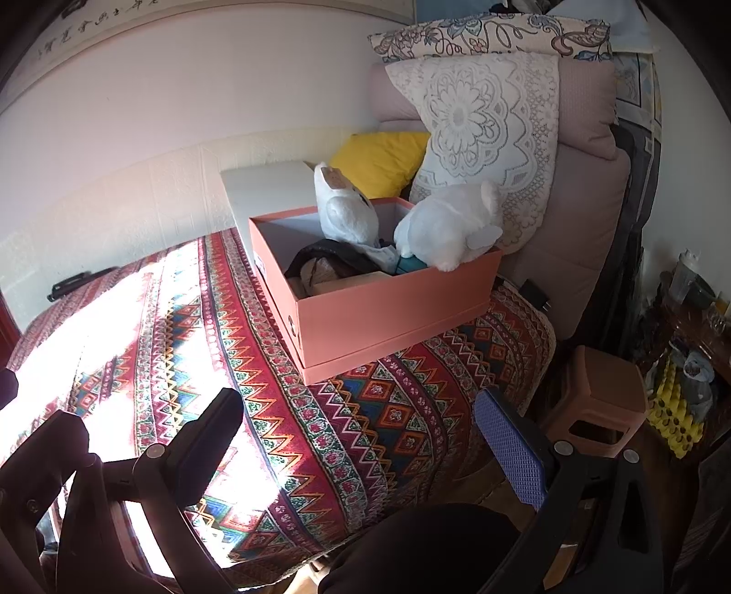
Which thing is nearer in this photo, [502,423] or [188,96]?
[502,423]

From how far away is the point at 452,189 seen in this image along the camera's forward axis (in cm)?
32.6

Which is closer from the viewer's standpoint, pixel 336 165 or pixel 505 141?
pixel 505 141

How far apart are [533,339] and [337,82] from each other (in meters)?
1.07

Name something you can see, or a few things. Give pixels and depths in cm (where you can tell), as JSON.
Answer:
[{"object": "black pen", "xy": [73, 283]}, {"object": "open orange box", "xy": [389, 311], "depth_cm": 33.4}]

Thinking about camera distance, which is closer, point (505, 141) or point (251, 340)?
point (251, 340)

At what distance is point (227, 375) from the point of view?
0.34 meters

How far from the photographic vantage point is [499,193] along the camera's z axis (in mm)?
293

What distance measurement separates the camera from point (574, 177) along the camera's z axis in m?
0.42

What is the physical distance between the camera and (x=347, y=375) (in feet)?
1.15

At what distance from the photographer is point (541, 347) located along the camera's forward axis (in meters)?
0.36

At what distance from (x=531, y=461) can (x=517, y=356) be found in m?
0.35

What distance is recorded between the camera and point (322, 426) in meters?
0.29

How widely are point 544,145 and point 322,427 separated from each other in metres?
0.67

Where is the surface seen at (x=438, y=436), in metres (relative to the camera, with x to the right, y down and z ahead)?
(0.095, 0.152, 0.304)

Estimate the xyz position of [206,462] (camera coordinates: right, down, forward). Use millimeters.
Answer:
(-49, 49, 70)

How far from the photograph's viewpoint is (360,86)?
0.85 metres

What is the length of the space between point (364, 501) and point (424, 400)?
0.14m
